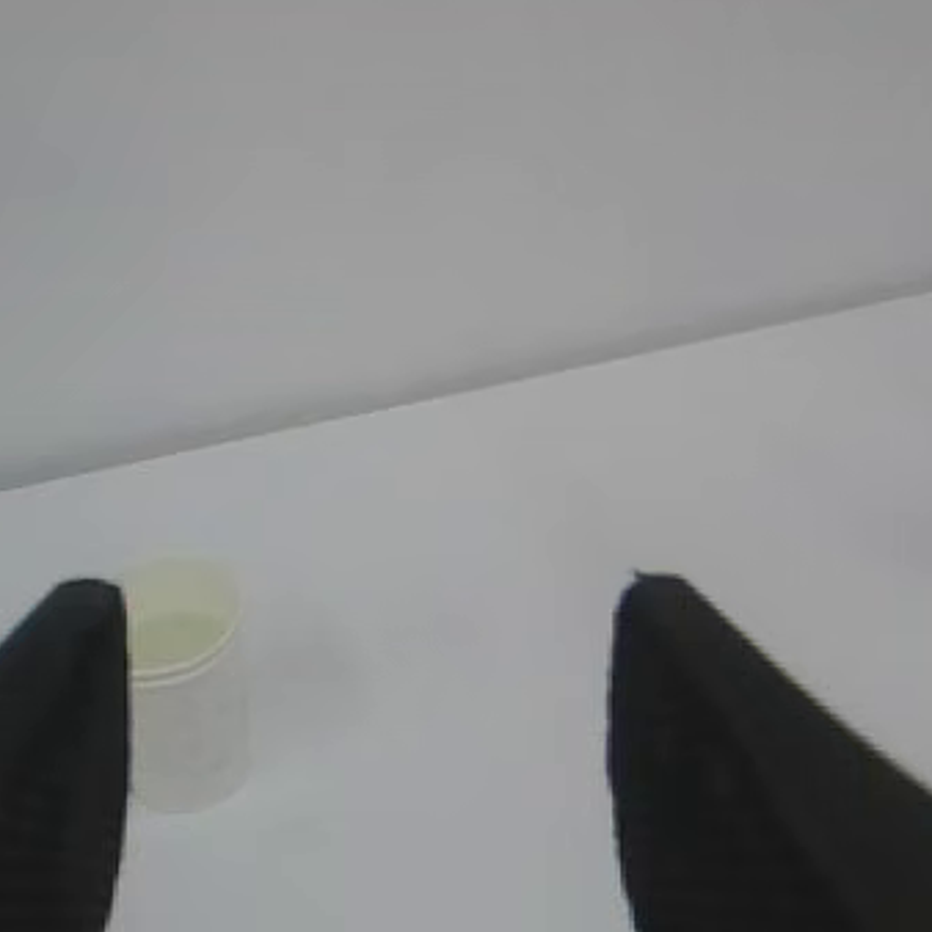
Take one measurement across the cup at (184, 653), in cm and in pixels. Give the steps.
Physical size ≈ 10.4 cm
Edges: (178, 559), (195, 810)
Size in pixels = sqrt((195 - 178)^2 + (810 - 559)^2) = 252 px
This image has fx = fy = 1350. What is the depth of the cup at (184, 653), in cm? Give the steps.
Depth = focal length * physical size / size in pixels = 1350 * 10.4 / 252 = 55.7 cm
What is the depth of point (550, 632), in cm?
65.1
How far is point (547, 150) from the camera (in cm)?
80.3
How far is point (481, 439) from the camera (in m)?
0.808
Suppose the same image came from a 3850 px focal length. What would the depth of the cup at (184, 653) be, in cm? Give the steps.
Depth = focal length * physical size / size in pixels = 3850 * 10.4 / 252 = 158.9 cm
